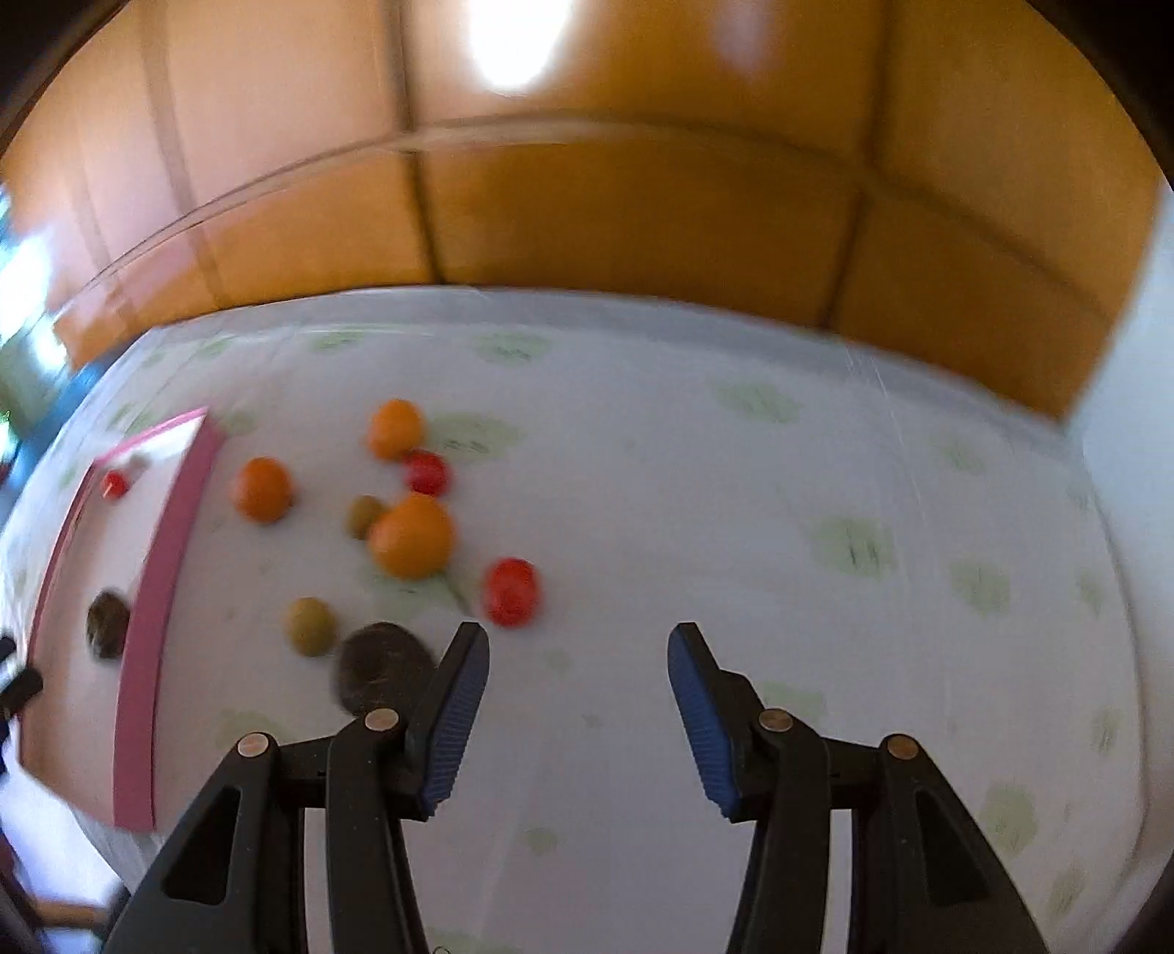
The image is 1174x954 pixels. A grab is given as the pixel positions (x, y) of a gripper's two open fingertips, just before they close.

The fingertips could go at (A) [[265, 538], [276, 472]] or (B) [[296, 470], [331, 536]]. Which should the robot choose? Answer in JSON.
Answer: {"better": "A", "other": "slips"}

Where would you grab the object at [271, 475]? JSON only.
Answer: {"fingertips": [[229, 514], [319, 483]]}

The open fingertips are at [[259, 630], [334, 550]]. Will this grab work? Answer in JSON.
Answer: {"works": false, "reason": "misses"}

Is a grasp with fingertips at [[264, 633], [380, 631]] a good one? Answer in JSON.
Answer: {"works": false, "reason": "blocked"}

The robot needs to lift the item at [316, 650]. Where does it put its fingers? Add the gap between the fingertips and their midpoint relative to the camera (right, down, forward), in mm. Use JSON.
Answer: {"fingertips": [[291, 674], [345, 592]], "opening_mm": 49, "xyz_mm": [-123, 57, 182]}

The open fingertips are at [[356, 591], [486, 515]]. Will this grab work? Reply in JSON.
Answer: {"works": true}

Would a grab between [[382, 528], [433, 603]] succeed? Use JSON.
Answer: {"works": true}

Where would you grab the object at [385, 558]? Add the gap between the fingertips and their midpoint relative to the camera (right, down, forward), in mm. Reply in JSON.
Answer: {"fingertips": [[386, 600], [451, 505]], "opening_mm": 58, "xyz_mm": [-76, 18, 205]}

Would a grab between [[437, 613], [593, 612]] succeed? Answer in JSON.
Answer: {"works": true}

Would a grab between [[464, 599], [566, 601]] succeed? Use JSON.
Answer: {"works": true}

